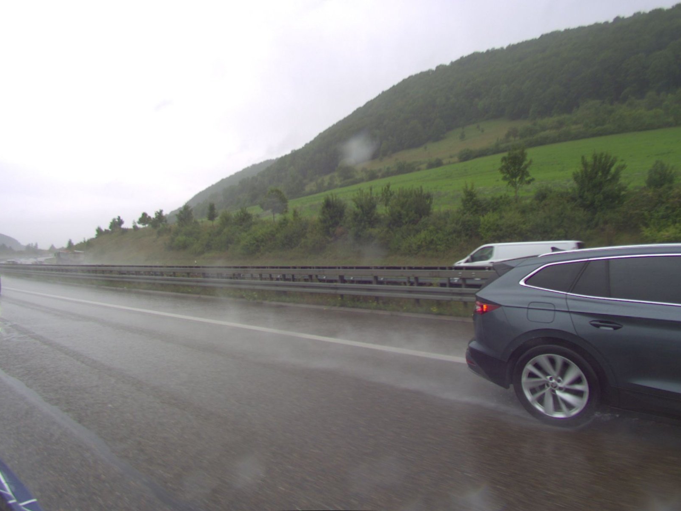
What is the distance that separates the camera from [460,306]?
445 cm

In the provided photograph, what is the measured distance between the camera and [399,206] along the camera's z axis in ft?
140

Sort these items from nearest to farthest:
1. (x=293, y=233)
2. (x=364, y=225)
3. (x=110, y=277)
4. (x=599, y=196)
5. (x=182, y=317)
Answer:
(x=182, y=317) < (x=110, y=277) < (x=599, y=196) < (x=364, y=225) < (x=293, y=233)

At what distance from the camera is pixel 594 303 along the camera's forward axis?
376 centimetres

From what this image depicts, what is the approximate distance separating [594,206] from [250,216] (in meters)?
47.2

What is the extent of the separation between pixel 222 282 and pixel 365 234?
26857 millimetres

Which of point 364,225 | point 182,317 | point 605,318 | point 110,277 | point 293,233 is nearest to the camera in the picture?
point 605,318

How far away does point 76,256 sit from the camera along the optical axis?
7311 centimetres

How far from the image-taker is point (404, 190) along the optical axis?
45796 millimetres

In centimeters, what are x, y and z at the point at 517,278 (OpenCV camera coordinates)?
(193, 24, 468)

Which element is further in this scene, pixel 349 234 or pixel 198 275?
pixel 349 234

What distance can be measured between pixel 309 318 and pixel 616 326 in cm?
1073

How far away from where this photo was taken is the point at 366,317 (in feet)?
39.4

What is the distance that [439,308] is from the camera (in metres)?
4.50

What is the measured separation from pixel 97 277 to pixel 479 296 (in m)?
27.4

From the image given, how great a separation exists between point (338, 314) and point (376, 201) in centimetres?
3184

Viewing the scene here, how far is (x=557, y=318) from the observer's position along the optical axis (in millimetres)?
3762

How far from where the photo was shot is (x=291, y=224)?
5216 cm

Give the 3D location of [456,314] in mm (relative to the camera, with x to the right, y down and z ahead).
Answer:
(1195, 583, 4398)

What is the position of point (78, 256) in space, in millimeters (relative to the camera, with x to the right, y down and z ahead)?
(-45938, 222, 73288)

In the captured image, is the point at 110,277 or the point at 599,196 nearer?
the point at 110,277

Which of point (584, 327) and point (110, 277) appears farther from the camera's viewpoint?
point (110, 277)

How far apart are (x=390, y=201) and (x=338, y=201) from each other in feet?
20.1
